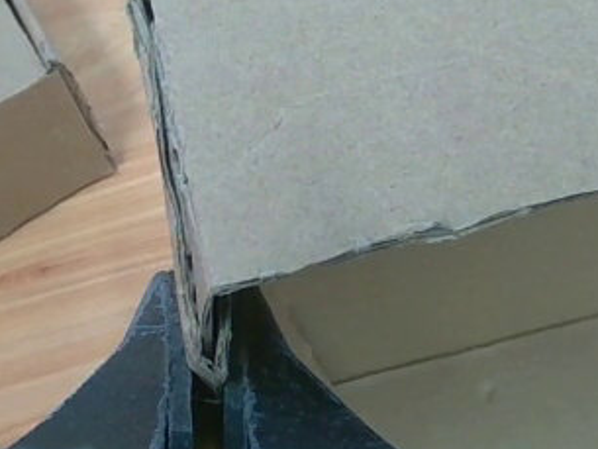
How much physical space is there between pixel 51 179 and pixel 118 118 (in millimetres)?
44

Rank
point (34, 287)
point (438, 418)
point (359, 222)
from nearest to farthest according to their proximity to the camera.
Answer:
point (359, 222) < point (438, 418) < point (34, 287)

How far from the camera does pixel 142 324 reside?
11.6 centimetres

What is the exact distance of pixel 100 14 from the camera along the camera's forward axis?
1.210 feet

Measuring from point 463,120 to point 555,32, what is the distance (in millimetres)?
18

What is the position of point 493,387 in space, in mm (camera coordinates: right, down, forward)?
(59, 50, 270)

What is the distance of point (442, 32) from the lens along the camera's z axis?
0.109m

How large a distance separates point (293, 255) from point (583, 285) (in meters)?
0.184

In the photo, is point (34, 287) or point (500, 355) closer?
point (500, 355)

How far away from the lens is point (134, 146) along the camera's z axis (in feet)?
1.092

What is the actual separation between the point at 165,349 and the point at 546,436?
0.609 ft

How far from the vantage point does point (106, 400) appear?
9.0 centimetres

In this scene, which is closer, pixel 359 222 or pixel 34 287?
pixel 359 222

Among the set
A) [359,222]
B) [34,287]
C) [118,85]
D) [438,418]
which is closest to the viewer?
[359,222]

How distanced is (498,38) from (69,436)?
69 mm

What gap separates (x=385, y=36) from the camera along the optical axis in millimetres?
110

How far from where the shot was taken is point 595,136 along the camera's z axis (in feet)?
0.318

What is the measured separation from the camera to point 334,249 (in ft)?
0.300

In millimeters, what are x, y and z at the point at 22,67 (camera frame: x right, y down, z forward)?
(-93, -53, 277)

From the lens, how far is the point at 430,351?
0.269 m

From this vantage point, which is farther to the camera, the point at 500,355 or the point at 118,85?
the point at 118,85

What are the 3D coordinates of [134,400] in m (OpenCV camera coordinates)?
(-0.018, 0.019, 0.090)
